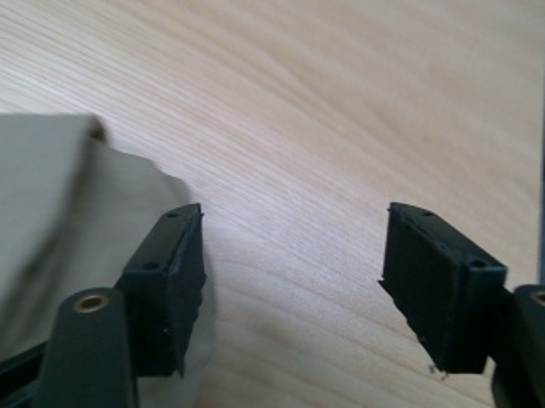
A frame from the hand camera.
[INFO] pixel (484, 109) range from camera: 222 mm
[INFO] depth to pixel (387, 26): 232 mm
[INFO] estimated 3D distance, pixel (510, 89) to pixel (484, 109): 33 mm
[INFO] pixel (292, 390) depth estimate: 130 mm
